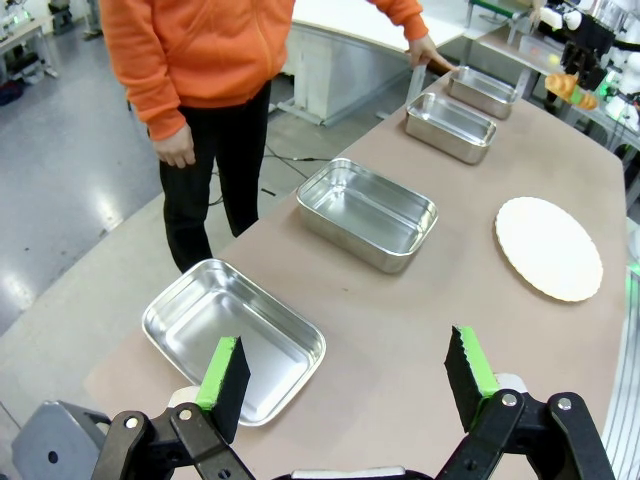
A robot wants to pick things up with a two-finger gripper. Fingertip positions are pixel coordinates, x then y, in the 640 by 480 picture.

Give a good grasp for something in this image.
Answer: [[186, 392], [204, 374]]

